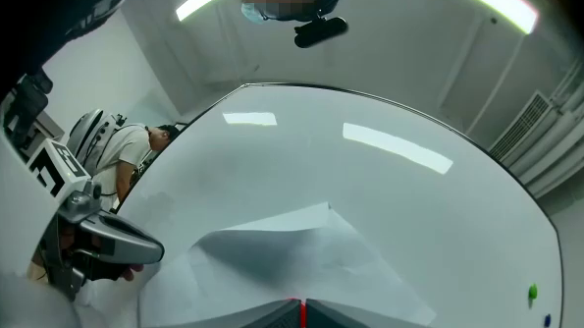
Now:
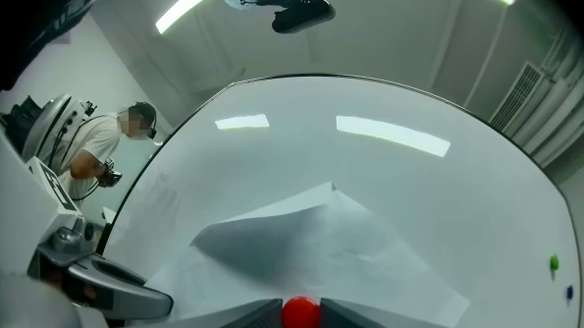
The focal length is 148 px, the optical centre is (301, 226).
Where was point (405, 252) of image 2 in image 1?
[386, 270]
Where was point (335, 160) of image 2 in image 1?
[333, 178]
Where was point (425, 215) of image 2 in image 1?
[409, 237]
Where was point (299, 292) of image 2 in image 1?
[290, 295]
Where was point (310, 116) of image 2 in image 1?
[315, 130]
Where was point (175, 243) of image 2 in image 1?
[179, 240]
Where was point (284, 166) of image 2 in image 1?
[286, 179]
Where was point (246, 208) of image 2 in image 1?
[249, 216]
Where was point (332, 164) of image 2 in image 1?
[330, 182]
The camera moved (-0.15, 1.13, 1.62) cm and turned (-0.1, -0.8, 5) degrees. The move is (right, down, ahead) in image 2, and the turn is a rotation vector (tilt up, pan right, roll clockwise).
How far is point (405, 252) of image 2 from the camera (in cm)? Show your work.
Match in image 1: (386, 270)
Lens distortion: too large to triangulate
Estimated depth ≈ 10.1 cm
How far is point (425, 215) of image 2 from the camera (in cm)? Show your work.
Match in image 1: (409, 237)
Lens distortion: too large to triangulate
Estimated depth ≈ 10.9 cm
